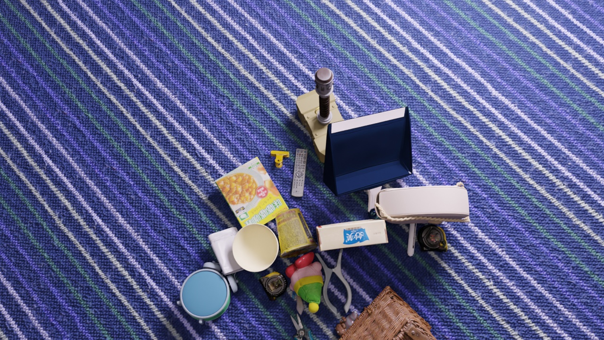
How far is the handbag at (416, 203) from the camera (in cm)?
103.7
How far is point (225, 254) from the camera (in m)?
1.108
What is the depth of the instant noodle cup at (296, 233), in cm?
111.5
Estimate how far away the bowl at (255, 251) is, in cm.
110.4
